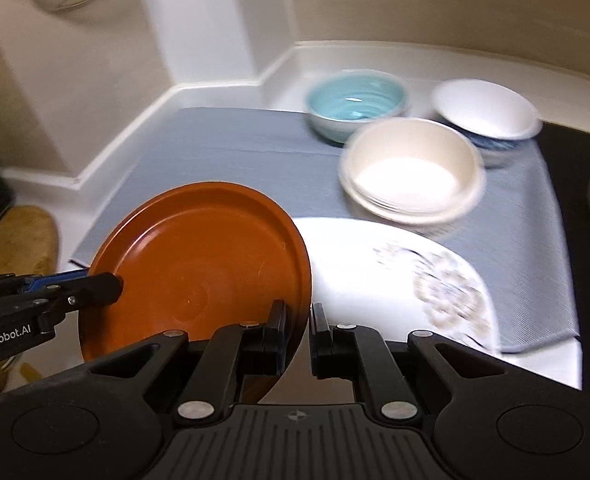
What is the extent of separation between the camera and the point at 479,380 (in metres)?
0.063

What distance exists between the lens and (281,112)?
44.7 cm

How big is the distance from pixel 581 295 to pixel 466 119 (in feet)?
0.746

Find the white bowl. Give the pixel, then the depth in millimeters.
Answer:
[487, 113], 334 millimeters

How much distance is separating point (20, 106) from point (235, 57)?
28.8 cm

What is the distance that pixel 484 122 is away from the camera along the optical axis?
33.8 centimetres

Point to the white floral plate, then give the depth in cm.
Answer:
(418, 284), 23.6 cm

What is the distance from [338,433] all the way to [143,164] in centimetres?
43.5

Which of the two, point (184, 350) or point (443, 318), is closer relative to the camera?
point (184, 350)

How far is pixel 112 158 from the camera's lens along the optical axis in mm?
395

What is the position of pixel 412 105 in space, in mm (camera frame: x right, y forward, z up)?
(159, 424, 182)

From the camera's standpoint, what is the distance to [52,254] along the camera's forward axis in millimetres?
349

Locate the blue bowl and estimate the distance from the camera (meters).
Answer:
[358, 104], 0.402 meters

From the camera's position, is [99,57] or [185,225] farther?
[99,57]

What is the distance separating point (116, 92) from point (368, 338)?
44.8cm

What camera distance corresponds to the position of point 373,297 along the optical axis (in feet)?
0.794

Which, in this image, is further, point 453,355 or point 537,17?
point 537,17

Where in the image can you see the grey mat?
(219, 150)

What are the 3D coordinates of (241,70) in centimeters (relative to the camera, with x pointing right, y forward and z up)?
(-7.4, 43.0, 23.2)

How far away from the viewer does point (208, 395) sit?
0.063 metres

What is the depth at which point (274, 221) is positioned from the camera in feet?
0.586
